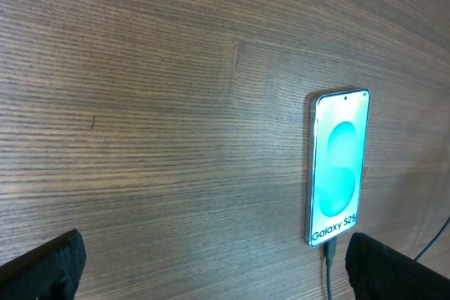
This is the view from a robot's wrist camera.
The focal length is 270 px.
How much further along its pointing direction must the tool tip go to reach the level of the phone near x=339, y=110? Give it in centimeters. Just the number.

15.2

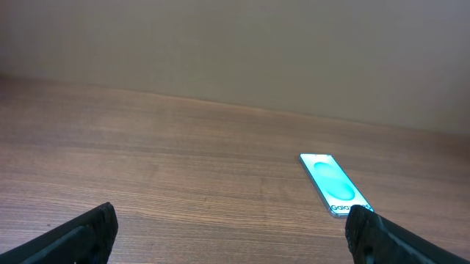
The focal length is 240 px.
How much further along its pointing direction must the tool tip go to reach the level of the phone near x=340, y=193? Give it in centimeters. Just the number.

22.2

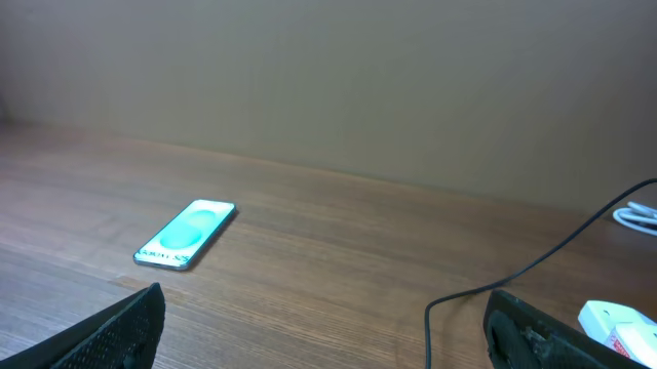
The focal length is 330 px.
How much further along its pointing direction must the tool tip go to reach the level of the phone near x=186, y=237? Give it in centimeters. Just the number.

27.4

